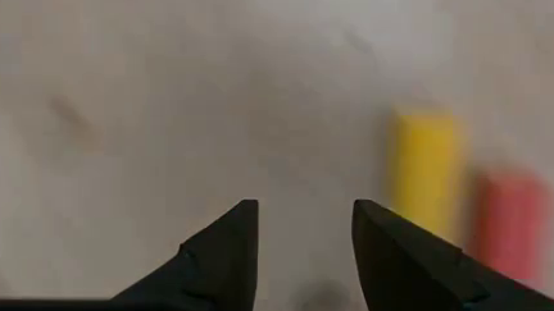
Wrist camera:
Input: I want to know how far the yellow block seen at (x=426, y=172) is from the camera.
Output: Approximately 17.4 centimetres.
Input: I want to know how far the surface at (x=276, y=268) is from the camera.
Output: Approximately 19.5 centimetres.
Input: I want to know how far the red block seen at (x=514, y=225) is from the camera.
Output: Approximately 18.1 centimetres.
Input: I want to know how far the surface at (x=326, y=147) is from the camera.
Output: Approximately 18.2 centimetres.
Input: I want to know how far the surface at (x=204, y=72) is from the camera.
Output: Approximately 17.6 centimetres.
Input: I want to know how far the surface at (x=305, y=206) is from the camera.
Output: Approximately 18.8 centimetres.
